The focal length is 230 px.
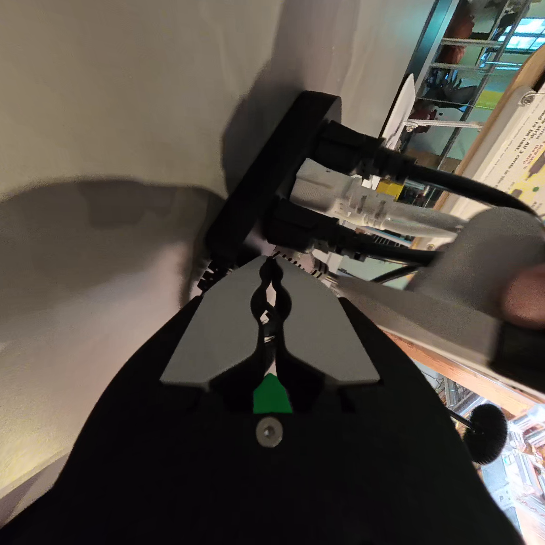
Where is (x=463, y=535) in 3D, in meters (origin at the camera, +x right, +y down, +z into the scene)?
(0.031, 0.043, 0.037)

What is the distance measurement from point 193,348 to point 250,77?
0.393 ft

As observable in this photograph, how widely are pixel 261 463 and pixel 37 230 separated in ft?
0.284

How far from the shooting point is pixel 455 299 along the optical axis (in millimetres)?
81

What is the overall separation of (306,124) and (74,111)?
4.19 inches

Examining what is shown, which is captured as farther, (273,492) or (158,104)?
(158,104)

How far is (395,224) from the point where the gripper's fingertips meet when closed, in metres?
0.073

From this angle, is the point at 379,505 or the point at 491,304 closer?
the point at 379,505

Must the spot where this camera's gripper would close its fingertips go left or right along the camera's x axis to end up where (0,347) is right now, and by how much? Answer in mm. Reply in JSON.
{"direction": "left", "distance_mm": 85}

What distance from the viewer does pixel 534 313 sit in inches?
2.73

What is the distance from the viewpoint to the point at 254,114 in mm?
118

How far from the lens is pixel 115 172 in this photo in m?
0.078

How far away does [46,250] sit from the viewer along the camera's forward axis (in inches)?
2.81

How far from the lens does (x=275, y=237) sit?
12.8 cm

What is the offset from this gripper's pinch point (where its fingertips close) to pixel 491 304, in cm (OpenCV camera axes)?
(7.4, 1.7, -6.9)

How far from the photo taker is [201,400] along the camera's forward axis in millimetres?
60

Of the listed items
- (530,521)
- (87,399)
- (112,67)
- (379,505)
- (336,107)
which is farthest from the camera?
(530,521)

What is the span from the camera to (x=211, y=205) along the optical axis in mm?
122

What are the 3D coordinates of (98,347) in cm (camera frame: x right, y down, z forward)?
(-7.9, 3.4, 10.3)

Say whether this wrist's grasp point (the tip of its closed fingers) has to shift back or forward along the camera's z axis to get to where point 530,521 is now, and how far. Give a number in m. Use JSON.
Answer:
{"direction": "forward", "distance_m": 1.697}

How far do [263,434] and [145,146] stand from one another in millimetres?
97

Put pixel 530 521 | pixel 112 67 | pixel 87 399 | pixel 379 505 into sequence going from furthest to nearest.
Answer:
pixel 530 521
pixel 87 399
pixel 112 67
pixel 379 505

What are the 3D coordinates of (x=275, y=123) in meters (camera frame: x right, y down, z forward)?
(0.002, -0.087, 0.134)

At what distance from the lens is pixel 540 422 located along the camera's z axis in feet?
6.919

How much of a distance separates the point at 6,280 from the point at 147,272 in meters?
0.045

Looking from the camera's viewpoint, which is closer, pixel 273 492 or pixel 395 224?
pixel 273 492

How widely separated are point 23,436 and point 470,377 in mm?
3472
